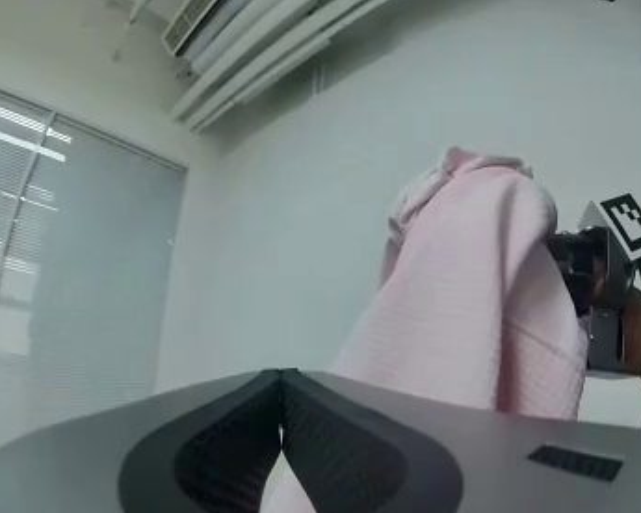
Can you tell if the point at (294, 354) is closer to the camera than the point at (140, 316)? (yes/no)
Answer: Yes
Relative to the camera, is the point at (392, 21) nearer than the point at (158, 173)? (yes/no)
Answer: Yes
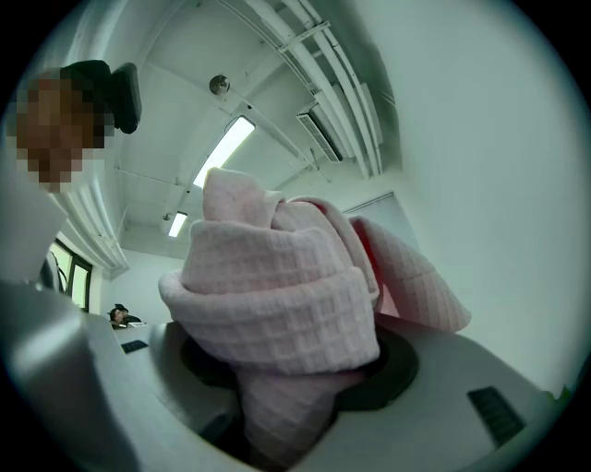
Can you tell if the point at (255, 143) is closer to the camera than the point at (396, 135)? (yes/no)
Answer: No
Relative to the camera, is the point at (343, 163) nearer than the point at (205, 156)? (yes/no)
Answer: No
